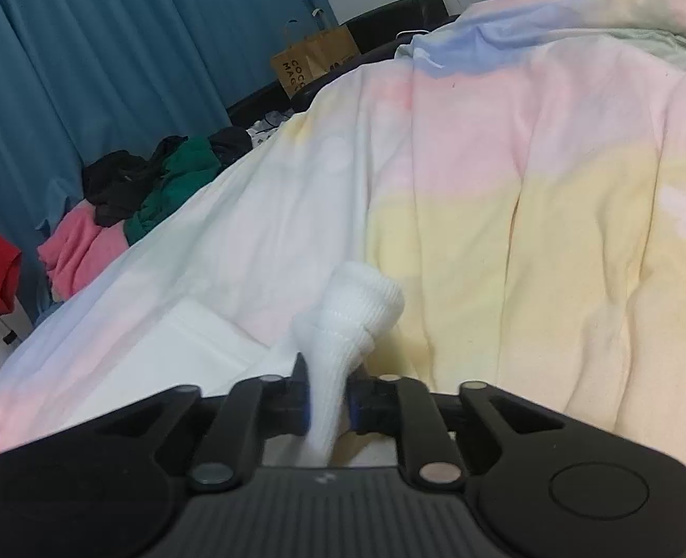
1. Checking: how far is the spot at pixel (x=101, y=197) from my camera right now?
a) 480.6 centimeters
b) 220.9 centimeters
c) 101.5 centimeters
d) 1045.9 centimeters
c)
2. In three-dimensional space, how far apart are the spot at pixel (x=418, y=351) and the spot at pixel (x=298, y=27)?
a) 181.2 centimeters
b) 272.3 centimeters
a)
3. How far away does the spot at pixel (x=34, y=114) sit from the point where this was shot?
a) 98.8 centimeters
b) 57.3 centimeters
a)
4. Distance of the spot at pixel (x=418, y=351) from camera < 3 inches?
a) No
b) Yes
a)
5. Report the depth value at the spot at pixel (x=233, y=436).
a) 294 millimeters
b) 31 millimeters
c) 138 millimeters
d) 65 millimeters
d)
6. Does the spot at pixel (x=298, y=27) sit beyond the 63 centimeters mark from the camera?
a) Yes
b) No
a)
